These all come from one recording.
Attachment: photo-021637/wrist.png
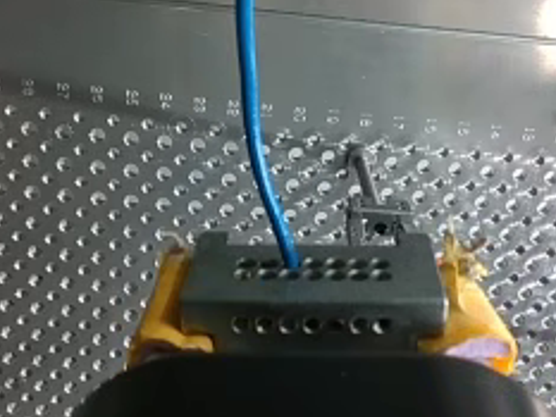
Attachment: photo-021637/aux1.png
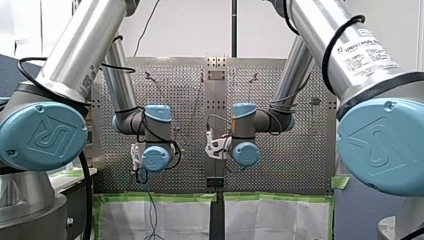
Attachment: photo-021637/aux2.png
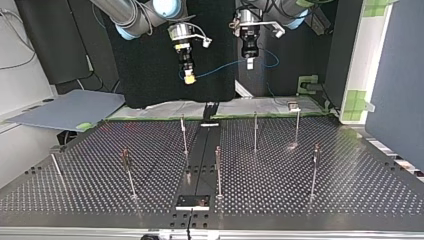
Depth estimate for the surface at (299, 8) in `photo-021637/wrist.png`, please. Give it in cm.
40.8 centimetres

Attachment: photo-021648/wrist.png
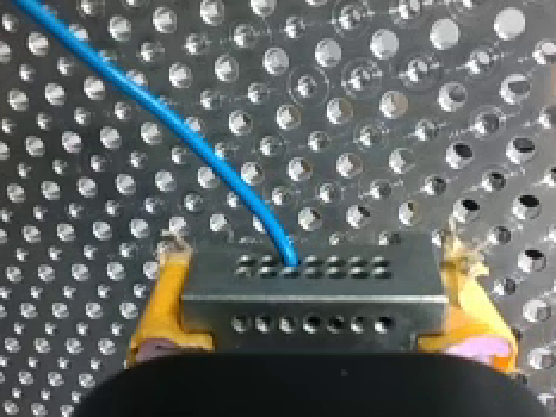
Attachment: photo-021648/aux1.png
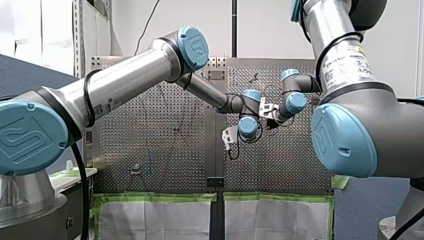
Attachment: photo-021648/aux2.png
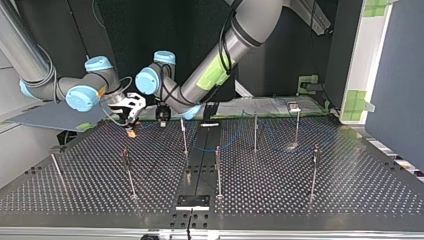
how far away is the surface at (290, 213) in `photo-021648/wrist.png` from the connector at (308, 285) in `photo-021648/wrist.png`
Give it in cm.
15.8 centimetres

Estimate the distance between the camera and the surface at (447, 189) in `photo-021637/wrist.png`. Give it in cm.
44.4 centimetres

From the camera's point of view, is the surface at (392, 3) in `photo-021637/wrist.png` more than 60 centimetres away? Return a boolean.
false

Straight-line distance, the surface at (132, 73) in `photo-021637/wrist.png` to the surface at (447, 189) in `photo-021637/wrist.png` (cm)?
20.3 centimetres

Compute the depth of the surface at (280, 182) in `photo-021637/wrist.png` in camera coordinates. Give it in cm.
44.7 centimetres

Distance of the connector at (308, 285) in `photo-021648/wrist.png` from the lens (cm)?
11.8 centimetres

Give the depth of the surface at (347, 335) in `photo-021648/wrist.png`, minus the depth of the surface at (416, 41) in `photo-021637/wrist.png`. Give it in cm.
-29.6 centimetres

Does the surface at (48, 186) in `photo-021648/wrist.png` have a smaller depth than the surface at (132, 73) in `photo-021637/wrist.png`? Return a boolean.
true

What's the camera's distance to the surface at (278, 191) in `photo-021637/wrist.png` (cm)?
44.9 centimetres

